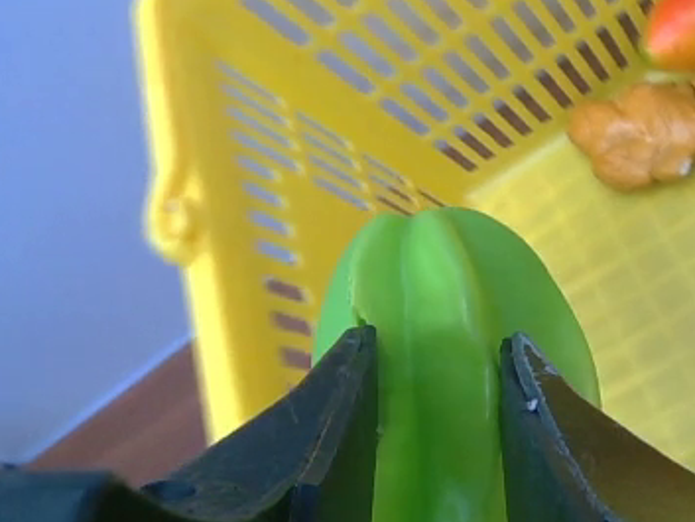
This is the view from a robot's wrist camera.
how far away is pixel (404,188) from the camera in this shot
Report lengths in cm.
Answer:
About 44.6 centimeters from the camera.
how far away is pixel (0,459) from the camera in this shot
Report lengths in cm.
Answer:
About 71.8 centimeters from the camera.
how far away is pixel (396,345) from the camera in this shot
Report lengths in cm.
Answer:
About 14.0 centimeters from the camera.
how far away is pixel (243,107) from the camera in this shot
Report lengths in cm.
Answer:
About 34.6 centimeters from the camera.
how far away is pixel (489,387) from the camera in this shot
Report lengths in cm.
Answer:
About 13.0 centimeters from the camera.
